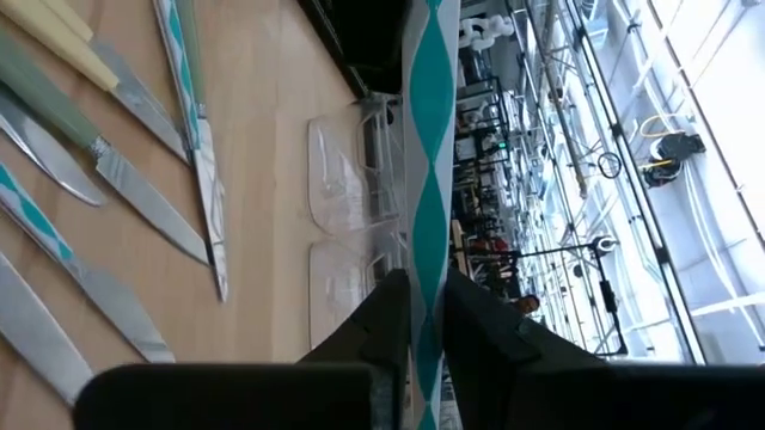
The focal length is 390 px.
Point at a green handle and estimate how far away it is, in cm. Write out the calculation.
Position in the image: (22, 75)
Edges: (28, 103), (50, 82)
Apparent span = √((50 - 28)² + (103 - 82)²) = 30 px
Physical span ≈ 1.4 cm
Distance from the camera = focal length · physical span / apparent span = 390 · 1.4 / 30 = 18.2 cm
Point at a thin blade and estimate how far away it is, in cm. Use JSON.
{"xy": [30, 329], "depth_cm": 16.0}
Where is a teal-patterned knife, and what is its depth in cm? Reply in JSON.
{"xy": [115, 299], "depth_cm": 20.0}
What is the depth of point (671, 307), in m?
3.772
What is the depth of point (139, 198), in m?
0.222
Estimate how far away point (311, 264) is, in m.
0.427
